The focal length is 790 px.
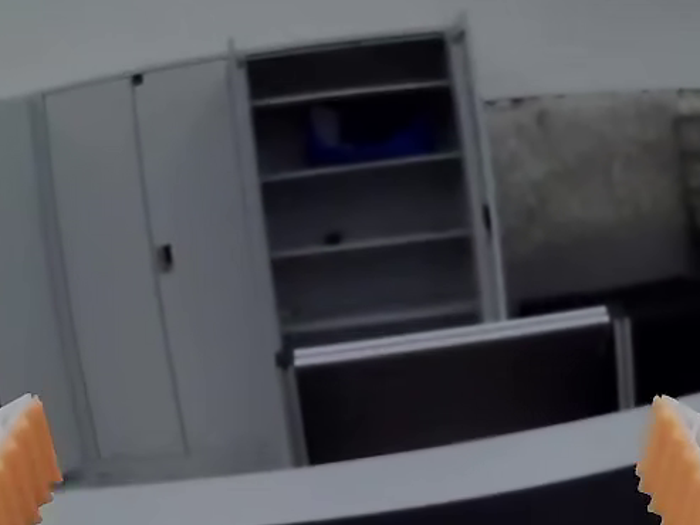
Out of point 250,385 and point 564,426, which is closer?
point 564,426

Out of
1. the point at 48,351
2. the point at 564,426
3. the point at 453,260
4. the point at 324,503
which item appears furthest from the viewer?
the point at 453,260

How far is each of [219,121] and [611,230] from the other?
218.1 cm

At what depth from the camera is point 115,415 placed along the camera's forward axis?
359.2cm

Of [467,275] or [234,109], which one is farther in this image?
[467,275]

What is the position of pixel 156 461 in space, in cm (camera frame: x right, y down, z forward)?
(-93.7, 95.8, 358.8)

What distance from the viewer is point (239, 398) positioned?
3575 mm

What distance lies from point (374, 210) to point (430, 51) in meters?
0.849

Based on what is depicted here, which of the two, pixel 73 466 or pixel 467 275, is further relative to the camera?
pixel 467 275

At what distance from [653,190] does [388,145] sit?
5.306ft

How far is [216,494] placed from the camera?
3.487 ft

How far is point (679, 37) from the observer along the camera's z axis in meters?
4.048

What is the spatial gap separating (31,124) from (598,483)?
3334 mm

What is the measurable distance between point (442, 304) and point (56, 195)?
1.986 m

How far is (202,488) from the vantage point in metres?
1.089

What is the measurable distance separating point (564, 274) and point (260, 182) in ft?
5.593

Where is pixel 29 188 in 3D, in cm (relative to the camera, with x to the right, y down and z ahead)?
(-152.7, -36.6, 342.9)

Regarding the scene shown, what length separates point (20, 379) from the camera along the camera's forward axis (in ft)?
10.671

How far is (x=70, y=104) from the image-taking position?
3506 millimetres

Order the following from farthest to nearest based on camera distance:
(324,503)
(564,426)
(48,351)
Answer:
(48,351), (564,426), (324,503)

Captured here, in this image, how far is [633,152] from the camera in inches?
161.23

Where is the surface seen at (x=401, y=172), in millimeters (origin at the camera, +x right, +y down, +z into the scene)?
(254, -450, 3886)

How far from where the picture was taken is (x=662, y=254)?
4.130m
